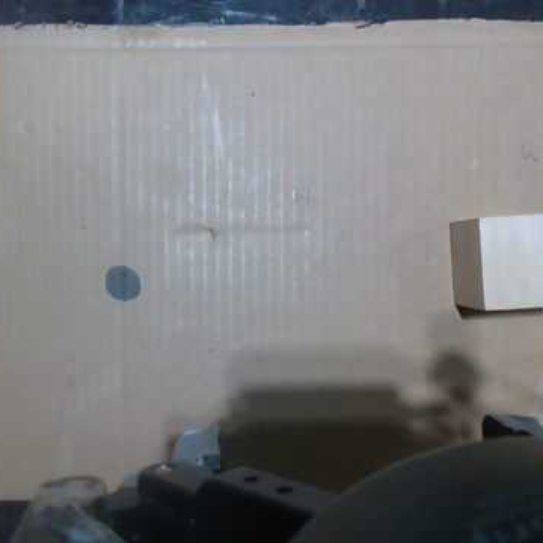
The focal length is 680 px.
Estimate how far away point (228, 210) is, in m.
0.417
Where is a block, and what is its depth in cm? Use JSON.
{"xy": [510, 249], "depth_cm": 36.8}
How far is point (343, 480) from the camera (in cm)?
41.8
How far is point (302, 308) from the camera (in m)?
0.418
